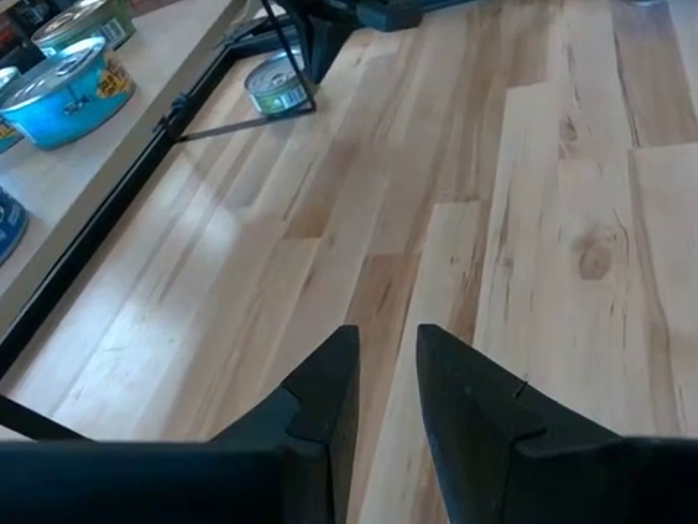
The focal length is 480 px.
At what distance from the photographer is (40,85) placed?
0.308 metres

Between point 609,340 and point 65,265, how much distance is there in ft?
1.600

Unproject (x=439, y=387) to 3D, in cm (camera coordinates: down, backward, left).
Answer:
(2.3, -8.6, -1.6)

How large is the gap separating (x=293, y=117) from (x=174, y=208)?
0.543 ft

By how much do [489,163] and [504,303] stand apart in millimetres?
134

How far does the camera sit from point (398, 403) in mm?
270

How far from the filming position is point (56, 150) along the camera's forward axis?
0.314m

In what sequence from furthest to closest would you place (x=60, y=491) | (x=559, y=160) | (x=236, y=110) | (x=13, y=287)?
(x=236, y=110) → (x=559, y=160) → (x=13, y=287) → (x=60, y=491)

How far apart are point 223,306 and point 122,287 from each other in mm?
133

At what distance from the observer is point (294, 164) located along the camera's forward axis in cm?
47.3

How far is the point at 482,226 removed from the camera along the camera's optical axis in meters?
0.333

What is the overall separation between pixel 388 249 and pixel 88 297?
30.2 centimetres

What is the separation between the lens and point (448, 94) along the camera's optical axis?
17.92 inches

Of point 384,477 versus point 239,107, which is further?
point 239,107

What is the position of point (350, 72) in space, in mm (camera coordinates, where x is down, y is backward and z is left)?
(-223, -560, -2)

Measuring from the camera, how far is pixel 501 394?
0.234 feet

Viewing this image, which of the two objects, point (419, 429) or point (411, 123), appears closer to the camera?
point (419, 429)

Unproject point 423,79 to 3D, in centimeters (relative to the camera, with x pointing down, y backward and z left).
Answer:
(-18.8, -48.8, -7.7)

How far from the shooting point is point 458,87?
456 mm

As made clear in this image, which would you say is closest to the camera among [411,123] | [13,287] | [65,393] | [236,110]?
[13,287]

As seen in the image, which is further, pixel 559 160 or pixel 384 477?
pixel 559 160

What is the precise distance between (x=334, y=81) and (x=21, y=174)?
35.4 centimetres

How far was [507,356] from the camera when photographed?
10.40 inches
